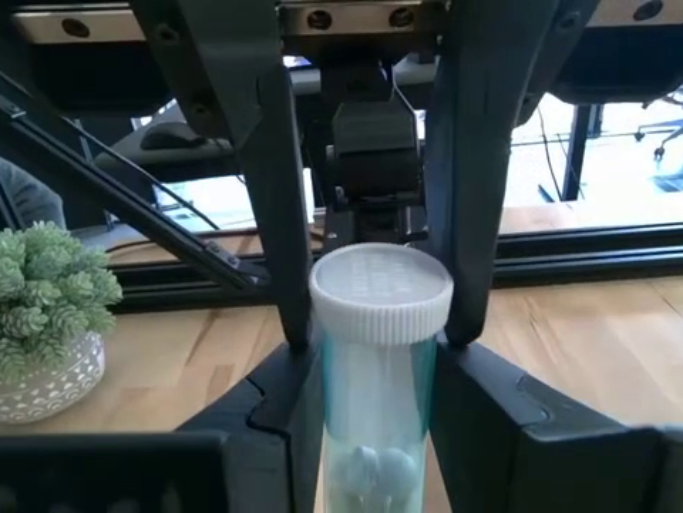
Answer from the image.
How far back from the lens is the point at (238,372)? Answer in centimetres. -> 37
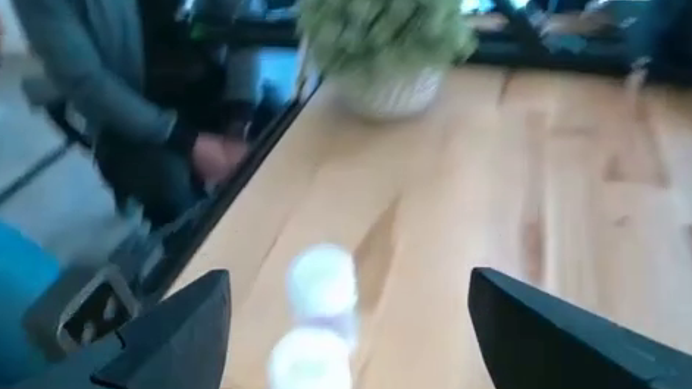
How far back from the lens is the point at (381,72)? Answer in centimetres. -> 39
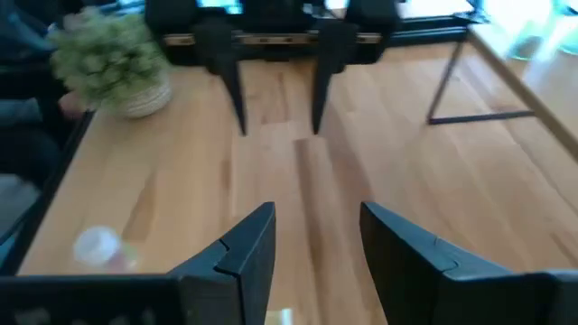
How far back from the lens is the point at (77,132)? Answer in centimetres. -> 45
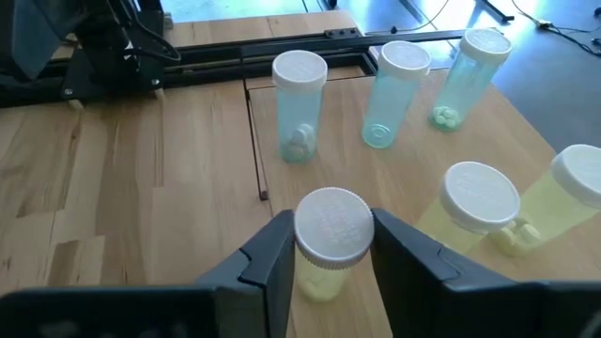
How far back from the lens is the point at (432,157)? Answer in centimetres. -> 20
